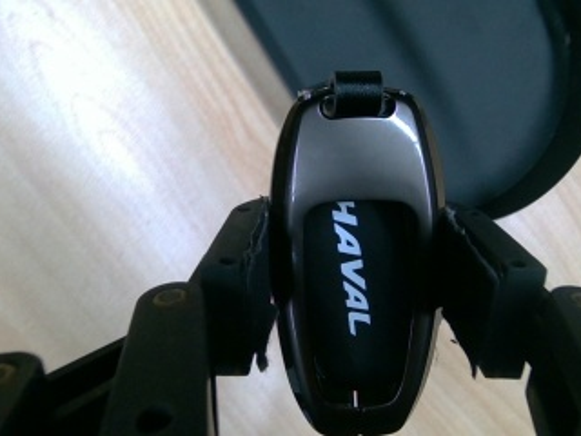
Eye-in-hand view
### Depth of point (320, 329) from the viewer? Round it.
About 0.09 meters

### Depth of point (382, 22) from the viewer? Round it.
About 0.21 meters

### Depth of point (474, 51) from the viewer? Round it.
About 0.21 meters

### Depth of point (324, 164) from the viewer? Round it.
About 0.09 meters

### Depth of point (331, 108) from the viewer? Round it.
About 0.09 meters

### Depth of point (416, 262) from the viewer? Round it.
About 0.09 meters

